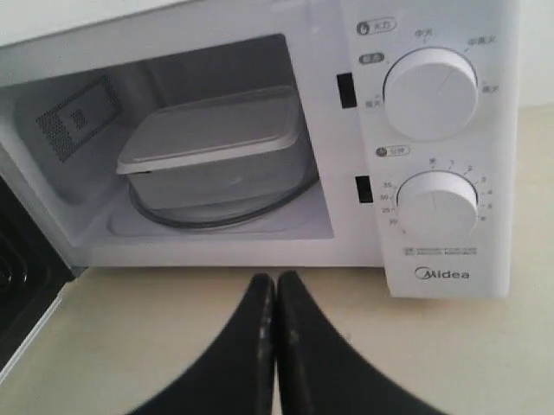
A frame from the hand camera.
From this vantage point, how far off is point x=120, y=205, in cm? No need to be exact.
approx. 49 centimeters
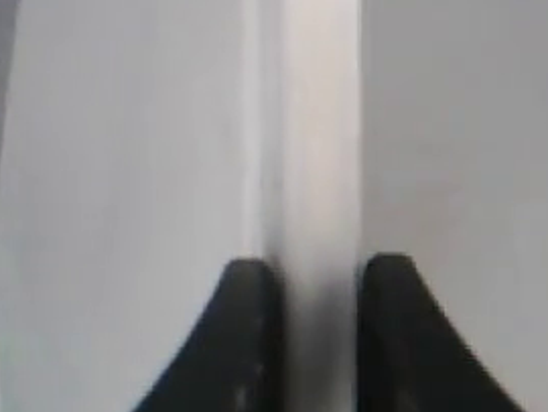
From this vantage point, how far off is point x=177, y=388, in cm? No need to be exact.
approx. 9 centimeters
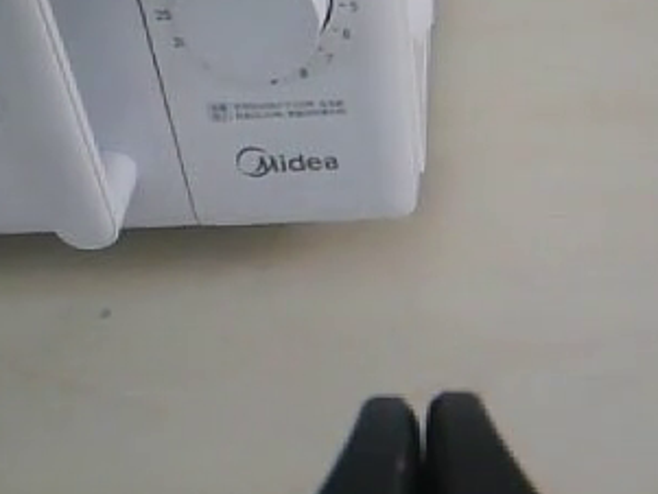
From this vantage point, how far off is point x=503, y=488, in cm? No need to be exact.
approx. 9 centimeters
